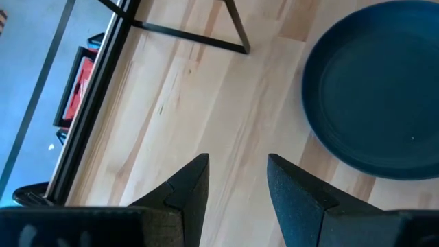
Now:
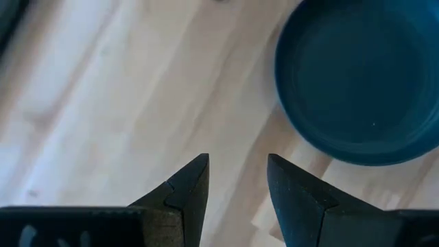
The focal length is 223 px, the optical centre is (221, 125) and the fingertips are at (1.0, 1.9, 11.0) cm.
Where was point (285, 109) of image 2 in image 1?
[316, 135]
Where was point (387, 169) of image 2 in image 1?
[435, 182]
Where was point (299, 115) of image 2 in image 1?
[333, 140]
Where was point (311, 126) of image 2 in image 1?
[346, 148]
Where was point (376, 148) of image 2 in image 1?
[419, 162]
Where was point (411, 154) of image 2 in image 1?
out of view
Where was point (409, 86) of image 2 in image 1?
out of view
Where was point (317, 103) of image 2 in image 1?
[348, 125]
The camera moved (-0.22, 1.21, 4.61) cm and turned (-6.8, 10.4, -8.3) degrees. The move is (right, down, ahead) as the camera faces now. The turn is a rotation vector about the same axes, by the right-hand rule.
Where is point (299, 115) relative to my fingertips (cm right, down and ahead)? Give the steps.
In image 1: (333, 140)
Lens distortion: small
With the camera's turn undone = (333, 140) rotated by (6.8, -10.4, 8.3) degrees = (285, 125)
Disparity in x = 285 - 299 = -14 px
Pixels from centre = 285 - 221 = 64 px
Depth = (focal length × move right - pixels from centre × move ahead) / disparity = (223 × (-0.22) - 64 × 4.61) / (-14) = (-49.06 - 295.04) / (-14) = -344.1 / (-14) = 24.6 cm
Right of the camera = (x - centre x) × depth / focal length = (299 - 221) × 24.6 / 223 = 8.6 cm
Down from the camera = (y - centre y) × depth / focal length = (115 - 125) × 24.6 / 223 = -1.1 cm
Offset = (right, down, depth) - fingertips = (8.6, -1.1, 24.6) - (1.0, 1.9, 11.0) = (7.6, -3.0, 13.6) cm
Between the fingers? no
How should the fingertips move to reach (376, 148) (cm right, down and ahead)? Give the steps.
In image 1: (419, 162)
Lens distortion: small
With the camera's turn undone = (419, 162) rotated by (6.8, -10.4, 8.3) degrees = (349, 154)
Disparity in x = 349 - 376 = -27 px
Pixels from centre = 349 - 221 = 128 px
Depth = (focal length × move right - pixels from centre × move ahead) / disparity = (223 × (-0.22) - 128 × 4.61) / (-27) = (-49.06 - 590.08) / (-27) = -639.14 / (-27) = 23.7 cm
Right of the camera ≈ 16.8 cm
Down from the camera ≈ 2.5 cm
Offset = (right, down, depth) - fingertips = (16.8, 2.5, 23.7) - (1.0, 1.9, 11.0) = (15.8, 0.6, 12.7) cm
Between the fingers? no
